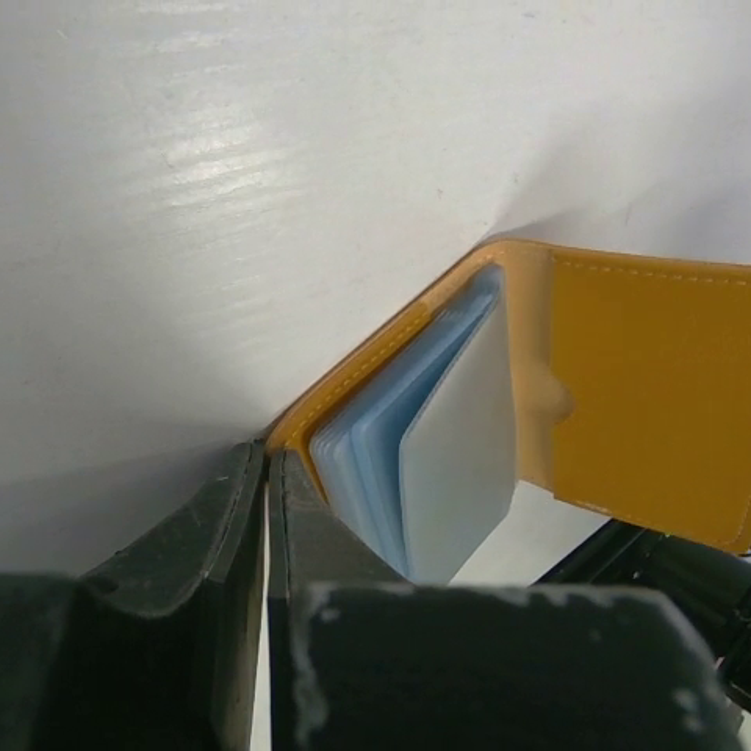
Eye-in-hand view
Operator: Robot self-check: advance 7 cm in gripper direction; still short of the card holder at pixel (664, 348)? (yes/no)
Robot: No
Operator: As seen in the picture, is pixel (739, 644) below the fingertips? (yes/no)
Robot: Yes
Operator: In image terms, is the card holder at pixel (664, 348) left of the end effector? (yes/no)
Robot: No
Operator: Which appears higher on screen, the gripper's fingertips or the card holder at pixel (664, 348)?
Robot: The card holder at pixel (664, 348)
